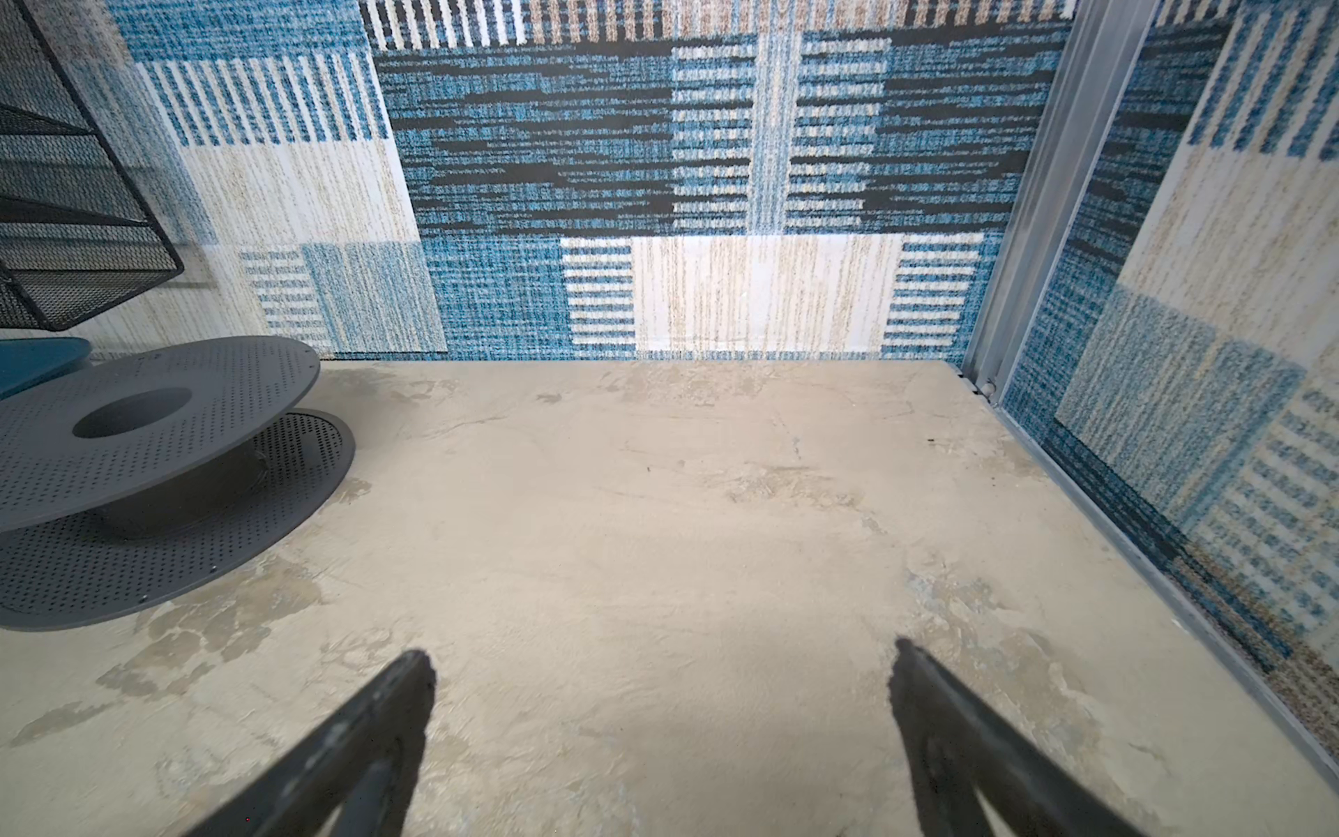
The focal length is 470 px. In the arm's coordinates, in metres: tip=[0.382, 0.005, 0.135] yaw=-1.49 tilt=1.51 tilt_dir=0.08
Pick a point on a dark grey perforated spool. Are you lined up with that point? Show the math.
Dark grey perforated spool: at (104, 568)
Where the gripper would land if lowered straight down: below the picture
Offset right in the picture ≈ -0.327 m
Offset up in the picture ≈ 0.145 m
Picture right, in the arm's axes = (cos(yaw), sin(yaw)) = (cos(-1.49), sin(-1.49)) = (0.081, -0.997)
Picture up, in the arm's axes = (-sin(yaw), cos(yaw)) = (0.997, 0.081)
Move = offset right * picture right + offset up * picture up = -0.327 * (0.081, -0.997) + 0.145 * (0.997, 0.081) = (0.118, 0.338) m
Target = tip + move = (0.382, 0.005) + (0.118, 0.338) = (0.500, 0.343) m
Length of the move = sqrt(0.118^2 + 0.338^2) = 0.358 m
Lined up (within 0.02 m)? 0.358 >= 0.02, so no
